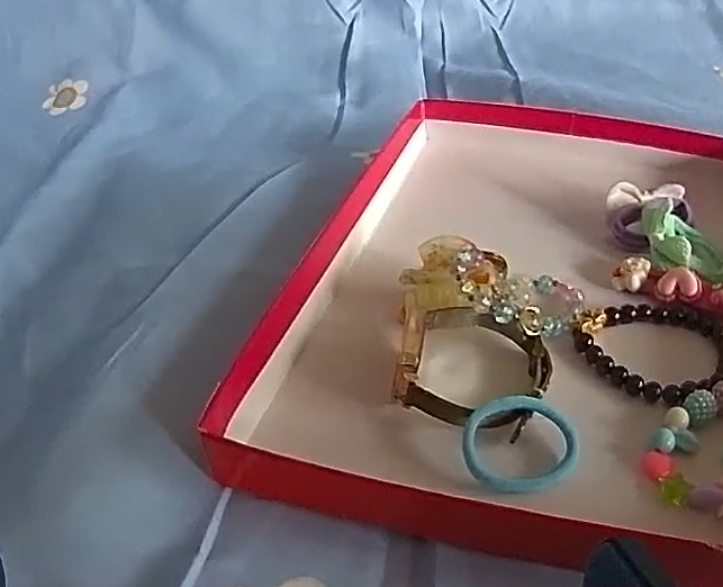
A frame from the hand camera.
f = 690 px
1. I want to know how far the surface at (326, 490) is from the camera. Tell me briefly.
About 21.0 centimeters.
2. What's nearer the camera in this picture, the surface at (135, 268) or the shallow red box at (292, 300)? Tell me briefly.
I'd say the shallow red box at (292, 300).
3. Estimate depth: the blue flowered cover at (100, 51). Tell me briefly.
59.2 centimeters.
4. What distance separates the blue flowered cover at (100, 51) from the shallow red box at (292, 300)? Tell me briefly.
Close to 44.4 centimeters.
